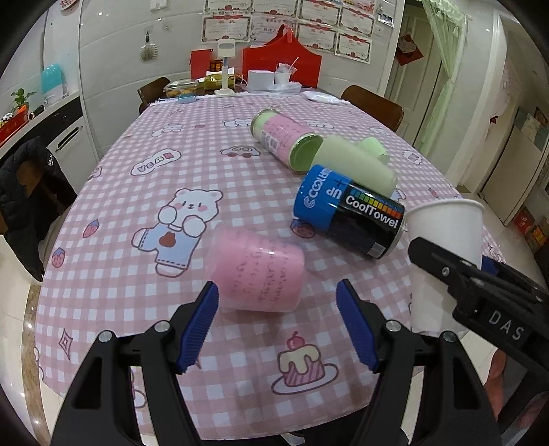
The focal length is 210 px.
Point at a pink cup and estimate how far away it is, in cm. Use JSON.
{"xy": [257, 271], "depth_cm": 13.6}
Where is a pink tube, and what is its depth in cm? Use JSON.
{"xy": [281, 137], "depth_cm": 29.1}
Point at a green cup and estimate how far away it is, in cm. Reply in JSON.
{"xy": [357, 165], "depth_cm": 23.1}
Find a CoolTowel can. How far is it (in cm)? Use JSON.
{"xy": [347, 213], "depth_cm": 19.2}
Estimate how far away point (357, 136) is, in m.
0.48
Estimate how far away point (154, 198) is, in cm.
24.9
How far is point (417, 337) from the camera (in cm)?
6.8
